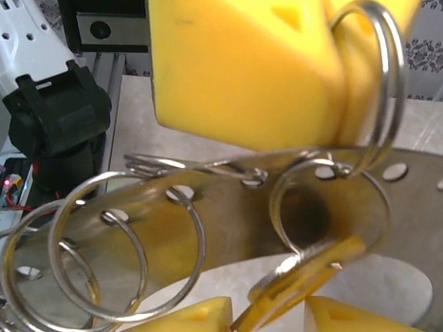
The distance from the camera to the small yellow-orange key at 296,289 is 9 cm.
